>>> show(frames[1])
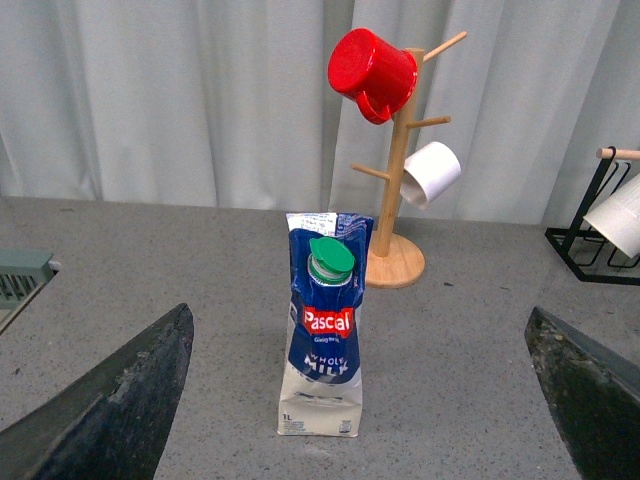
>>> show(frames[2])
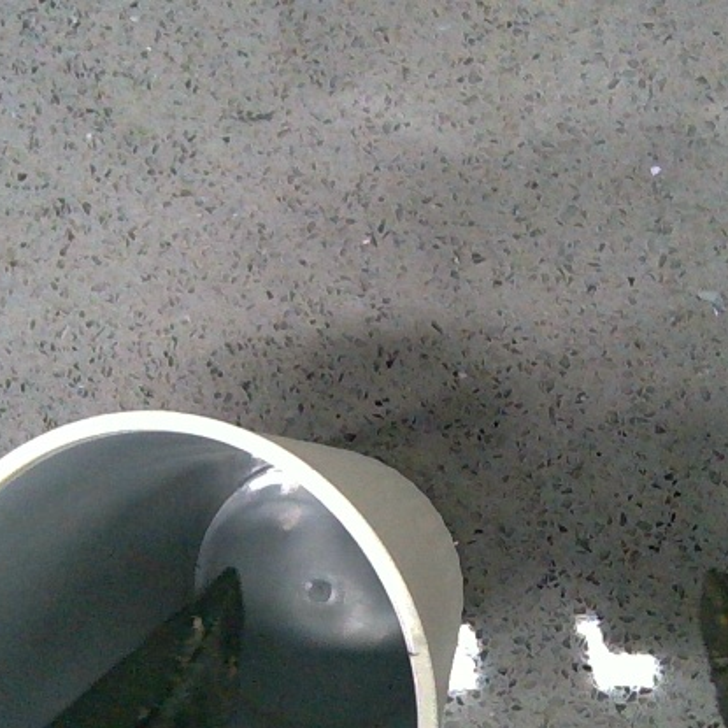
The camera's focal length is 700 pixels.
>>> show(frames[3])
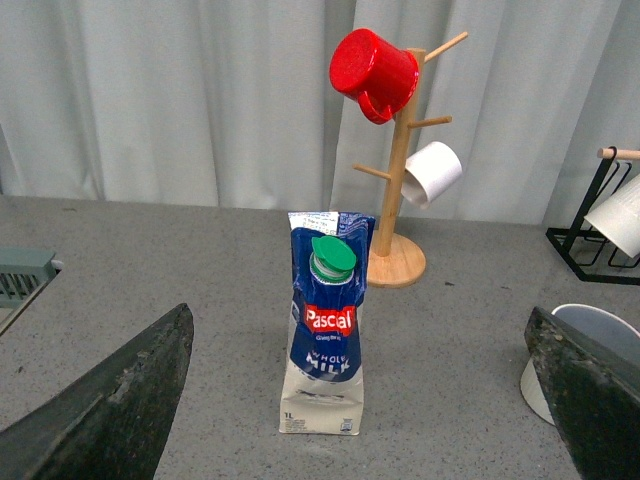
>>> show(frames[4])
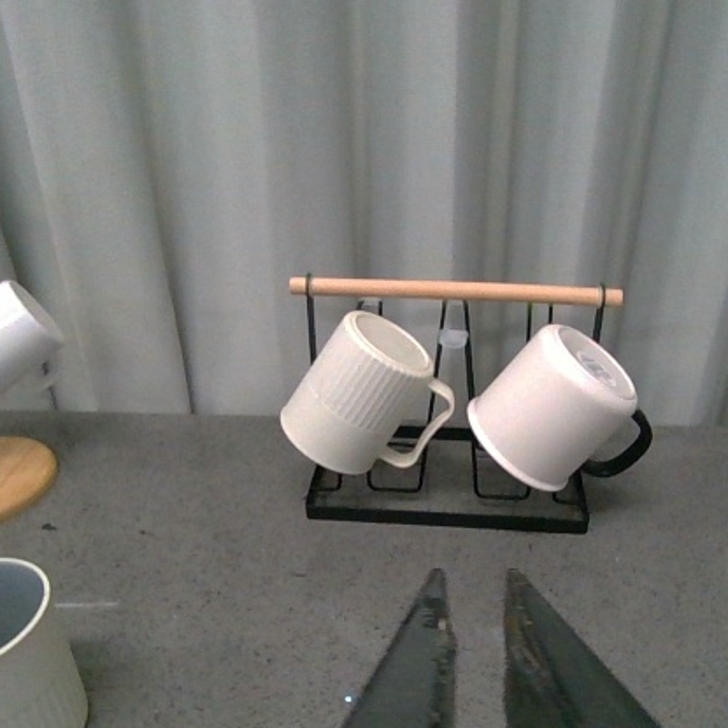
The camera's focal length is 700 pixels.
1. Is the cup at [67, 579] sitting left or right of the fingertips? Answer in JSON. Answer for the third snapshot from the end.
{"answer": "left"}
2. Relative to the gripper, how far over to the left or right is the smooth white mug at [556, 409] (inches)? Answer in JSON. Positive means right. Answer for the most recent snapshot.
{"right_in": 3.7}
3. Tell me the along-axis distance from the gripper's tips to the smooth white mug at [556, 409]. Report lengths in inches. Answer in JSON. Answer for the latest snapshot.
{"answer_in": 13.1}
